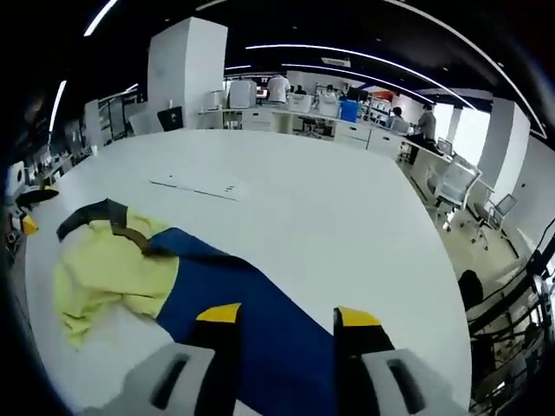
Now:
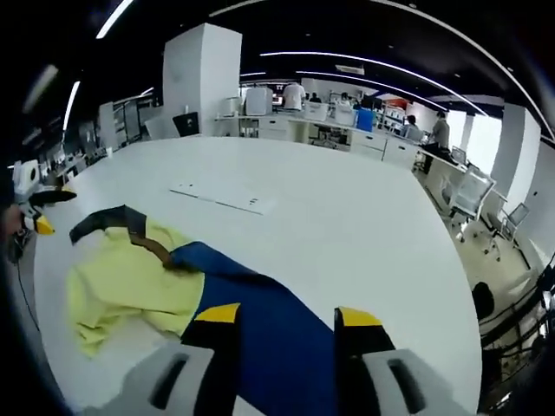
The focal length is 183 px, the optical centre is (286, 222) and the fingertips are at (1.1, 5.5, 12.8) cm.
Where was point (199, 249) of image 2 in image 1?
[176, 235]
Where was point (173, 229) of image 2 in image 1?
[152, 218]
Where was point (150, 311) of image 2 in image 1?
[128, 295]
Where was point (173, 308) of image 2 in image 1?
[149, 292]
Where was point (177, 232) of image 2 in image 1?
[156, 221]
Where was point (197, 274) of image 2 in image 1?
[173, 258]
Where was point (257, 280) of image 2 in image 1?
[229, 261]
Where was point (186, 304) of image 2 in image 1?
[162, 288]
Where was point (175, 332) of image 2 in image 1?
[150, 314]
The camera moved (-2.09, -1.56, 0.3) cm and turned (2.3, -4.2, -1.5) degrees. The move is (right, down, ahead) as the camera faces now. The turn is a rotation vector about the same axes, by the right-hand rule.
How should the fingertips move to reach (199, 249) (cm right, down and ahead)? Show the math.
Match in image 1: (176, 235)
Lens distortion: too large to triangulate
Depth by eye ≈ 24.4 cm
Right of the camera ≈ -12.6 cm
Down from the camera ≈ 4.0 cm
From the fingertips = (right, down, depth) - fingertips = (-12.6, 4.0, 24.4) - (1.1, 5.5, 12.8) = (-13.7, -1.5, 11.6) cm
Between the fingers? no
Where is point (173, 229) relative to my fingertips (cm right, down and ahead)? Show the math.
Match in image 1: (152, 218)
Lens distortion: too large to triangulate
Depth by eye ≈ 28.3 cm
Right of the camera ≈ -20.2 cm
Down from the camera ≈ 1.2 cm
From the fingertips = (right, down, depth) - fingertips = (-20.2, 1.2, 28.3) - (1.1, 5.5, 12.8) = (-21.3, -4.3, 15.5) cm
Between the fingers? no
